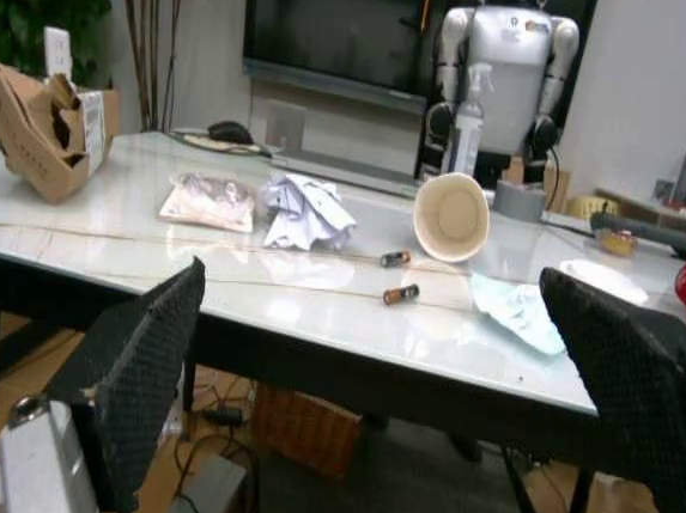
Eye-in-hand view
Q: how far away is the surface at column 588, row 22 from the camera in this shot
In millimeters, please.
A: 2251 millimeters
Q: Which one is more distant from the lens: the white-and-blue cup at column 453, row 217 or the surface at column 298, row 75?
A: the surface at column 298, row 75
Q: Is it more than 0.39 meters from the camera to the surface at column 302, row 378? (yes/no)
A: no
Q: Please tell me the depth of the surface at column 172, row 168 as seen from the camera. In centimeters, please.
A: 61.8 centimeters
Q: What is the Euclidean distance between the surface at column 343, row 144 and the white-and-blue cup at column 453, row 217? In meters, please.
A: 2.156 meters
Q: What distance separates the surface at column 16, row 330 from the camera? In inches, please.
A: 53.9 inches
